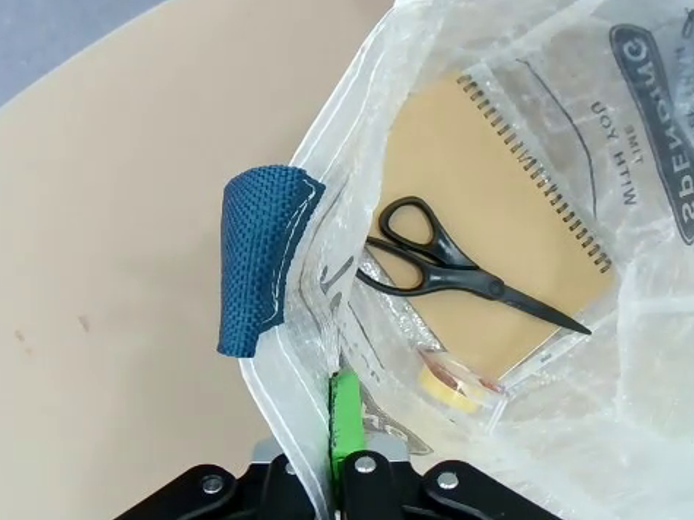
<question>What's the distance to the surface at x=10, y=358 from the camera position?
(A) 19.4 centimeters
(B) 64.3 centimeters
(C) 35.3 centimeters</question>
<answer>C</answer>
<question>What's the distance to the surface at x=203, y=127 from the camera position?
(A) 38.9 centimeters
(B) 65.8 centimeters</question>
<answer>A</answer>
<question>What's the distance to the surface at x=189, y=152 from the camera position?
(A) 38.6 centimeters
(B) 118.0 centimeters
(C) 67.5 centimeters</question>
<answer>A</answer>
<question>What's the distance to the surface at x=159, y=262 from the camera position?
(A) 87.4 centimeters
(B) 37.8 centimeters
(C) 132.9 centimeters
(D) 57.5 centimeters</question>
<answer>B</answer>
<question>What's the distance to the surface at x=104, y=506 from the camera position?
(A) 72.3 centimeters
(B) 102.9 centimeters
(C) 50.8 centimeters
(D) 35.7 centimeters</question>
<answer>D</answer>
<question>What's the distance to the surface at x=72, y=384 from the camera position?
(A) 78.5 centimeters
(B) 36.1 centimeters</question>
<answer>B</answer>
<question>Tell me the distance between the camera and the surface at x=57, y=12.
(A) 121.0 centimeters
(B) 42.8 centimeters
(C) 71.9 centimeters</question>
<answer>A</answer>
